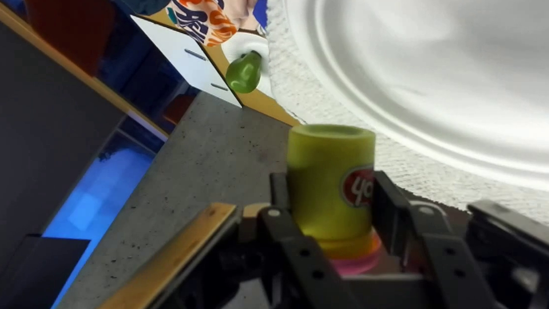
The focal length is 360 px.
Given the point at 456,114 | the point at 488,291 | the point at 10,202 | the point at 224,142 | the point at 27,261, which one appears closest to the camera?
the point at 488,291

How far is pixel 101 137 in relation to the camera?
107.44 inches

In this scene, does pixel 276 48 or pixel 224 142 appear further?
pixel 224 142

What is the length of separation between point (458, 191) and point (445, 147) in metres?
0.059

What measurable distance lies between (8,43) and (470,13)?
2510 mm

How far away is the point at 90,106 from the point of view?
2.568m

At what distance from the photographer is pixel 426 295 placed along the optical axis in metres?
0.089

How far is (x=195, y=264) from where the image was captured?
3.77 inches

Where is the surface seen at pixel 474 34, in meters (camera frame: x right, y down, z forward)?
(0.078, -0.047, 0.143)

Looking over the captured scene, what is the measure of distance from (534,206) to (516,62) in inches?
4.25

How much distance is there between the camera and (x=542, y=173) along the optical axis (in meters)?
0.174

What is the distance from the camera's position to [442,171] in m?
0.233

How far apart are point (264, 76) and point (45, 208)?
2.472 meters

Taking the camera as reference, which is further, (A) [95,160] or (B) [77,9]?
(A) [95,160]

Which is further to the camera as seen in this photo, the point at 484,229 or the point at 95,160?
the point at 95,160

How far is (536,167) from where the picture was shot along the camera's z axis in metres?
0.173

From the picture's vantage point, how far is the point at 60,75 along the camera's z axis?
2304 mm

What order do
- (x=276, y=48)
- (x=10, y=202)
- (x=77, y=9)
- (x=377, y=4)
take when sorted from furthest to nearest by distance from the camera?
(x=10, y=202)
(x=77, y=9)
(x=276, y=48)
(x=377, y=4)

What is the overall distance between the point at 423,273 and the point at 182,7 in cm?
46.6

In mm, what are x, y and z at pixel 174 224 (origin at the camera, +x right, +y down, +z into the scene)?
(-246, 172, 887)

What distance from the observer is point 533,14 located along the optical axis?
123 mm

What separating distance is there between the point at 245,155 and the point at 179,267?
0.806 m

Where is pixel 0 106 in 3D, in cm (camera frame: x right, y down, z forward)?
(-158.0, -27.6, 206.8)
